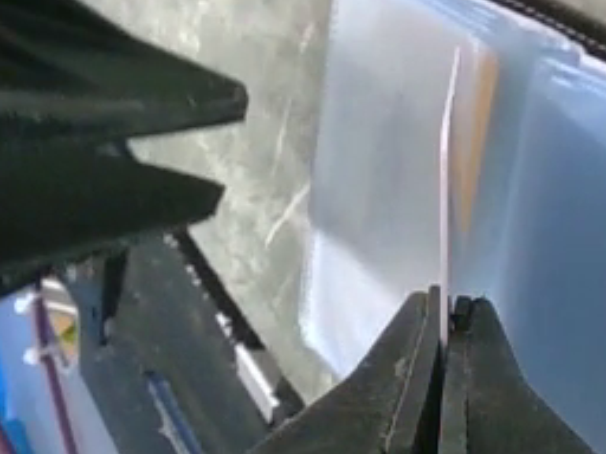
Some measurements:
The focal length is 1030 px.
**Question:** If you measured from the camera, would the point at x=86, y=247 or the point at x=169, y=374 be closer?
**Answer:** The point at x=86, y=247

**Question:** How far is the point at x=365, y=379 away from the point at x=86, y=247?
**Answer:** 14.7 centimeters

**Question:** Range to the point at x=292, y=320?
**Answer:** 29.3 centimeters

**Question:** Check which of the point at x=5, y=67 and the point at x=365, y=379 is farther from the camera.
**Answer:** The point at x=5, y=67

**Question:** Estimate the true distance between the point at x=292, y=320 and the point at x=5, y=67.
**Answer:** 10.7 centimeters

**Question:** Give the 3D distance separating the point at x=169, y=374 and the point at x=17, y=55.
**Answer:** 19.3 centimeters

**Question:** What's the depth of the point at x=360, y=270 in this frame?
**Answer:** 23.0 centimeters

